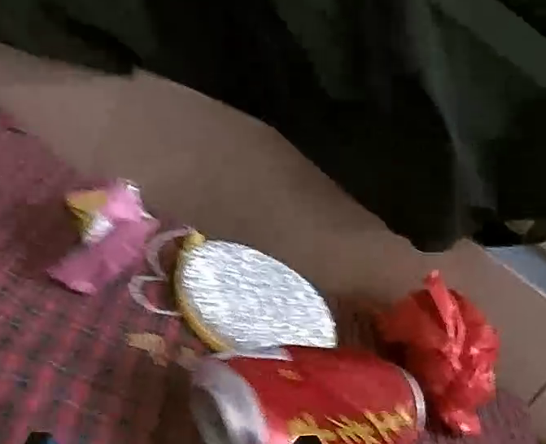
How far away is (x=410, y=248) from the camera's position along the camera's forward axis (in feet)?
1.216

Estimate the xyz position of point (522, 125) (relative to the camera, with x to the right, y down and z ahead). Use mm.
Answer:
(165, -68, 296)

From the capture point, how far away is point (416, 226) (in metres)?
0.304

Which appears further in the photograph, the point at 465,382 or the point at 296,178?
the point at 296,178

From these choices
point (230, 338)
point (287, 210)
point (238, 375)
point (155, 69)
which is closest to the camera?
point (238, 375)

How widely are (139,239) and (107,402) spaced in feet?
0.266

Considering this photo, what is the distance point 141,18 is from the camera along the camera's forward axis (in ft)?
0.992

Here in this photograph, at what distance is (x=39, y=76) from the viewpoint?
331mm

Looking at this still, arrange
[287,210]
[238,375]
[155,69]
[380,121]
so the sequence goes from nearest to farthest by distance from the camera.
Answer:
[238,375], [380,121], [155,69], [287,210]

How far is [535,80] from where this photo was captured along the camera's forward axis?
11.23 inches

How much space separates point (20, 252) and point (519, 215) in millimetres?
319

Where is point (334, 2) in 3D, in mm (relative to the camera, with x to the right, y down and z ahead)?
(41, -130, 276)

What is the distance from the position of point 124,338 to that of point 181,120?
0.170 meters

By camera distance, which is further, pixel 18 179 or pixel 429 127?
pixel 18 179

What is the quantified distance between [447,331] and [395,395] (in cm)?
10.1

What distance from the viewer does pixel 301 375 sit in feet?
0.634

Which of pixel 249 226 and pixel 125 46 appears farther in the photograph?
pixel 249 226

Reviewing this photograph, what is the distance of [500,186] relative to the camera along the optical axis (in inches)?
12.07

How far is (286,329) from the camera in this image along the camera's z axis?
0.291 m

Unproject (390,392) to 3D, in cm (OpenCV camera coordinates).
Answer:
(5.5, 7.3, 21.1)

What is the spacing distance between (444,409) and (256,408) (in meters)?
0.177

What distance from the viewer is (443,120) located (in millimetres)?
272

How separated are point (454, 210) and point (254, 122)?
0.145 meters
